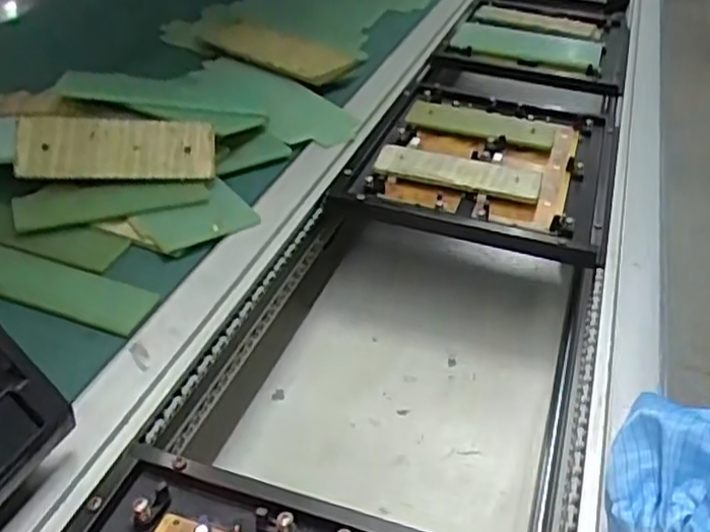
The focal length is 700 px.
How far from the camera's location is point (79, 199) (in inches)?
21.14

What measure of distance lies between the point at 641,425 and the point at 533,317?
1.196 feet

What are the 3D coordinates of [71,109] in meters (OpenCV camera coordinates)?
(-0.246, -0.136, 0.621)

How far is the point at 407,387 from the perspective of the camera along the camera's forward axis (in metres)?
0.57

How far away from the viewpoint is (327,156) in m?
0.65

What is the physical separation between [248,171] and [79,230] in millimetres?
146

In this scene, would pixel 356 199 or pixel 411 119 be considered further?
pixel 411 119

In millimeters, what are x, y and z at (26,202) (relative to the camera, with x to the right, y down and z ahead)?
(-240, -47, 526)

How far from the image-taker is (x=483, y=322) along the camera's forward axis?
641 mm

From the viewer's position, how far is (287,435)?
53.2 centimetres

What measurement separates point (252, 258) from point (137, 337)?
3.97 inches

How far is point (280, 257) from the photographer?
53.7 centimetres

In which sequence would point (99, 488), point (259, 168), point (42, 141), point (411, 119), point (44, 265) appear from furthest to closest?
1. point (411, 119)
2. point (259, 168)
3. point (42, 141)
4. point (44, 265)
5. point (99, 488)

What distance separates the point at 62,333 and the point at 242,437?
14.9 cm

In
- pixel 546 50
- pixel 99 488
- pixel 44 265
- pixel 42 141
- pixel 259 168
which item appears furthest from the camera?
pixel 546 50

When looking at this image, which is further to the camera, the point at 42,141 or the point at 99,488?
the point at 42,141

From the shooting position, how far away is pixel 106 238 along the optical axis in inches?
20.56

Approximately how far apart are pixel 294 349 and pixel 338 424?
8.2 cm

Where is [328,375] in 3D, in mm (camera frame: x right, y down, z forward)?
(-22, 90, 579)

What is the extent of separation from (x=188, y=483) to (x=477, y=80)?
0.64 metres

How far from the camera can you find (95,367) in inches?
17.40

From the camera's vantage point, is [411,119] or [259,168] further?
[411,119]

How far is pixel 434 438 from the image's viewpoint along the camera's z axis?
53.1 centimetres
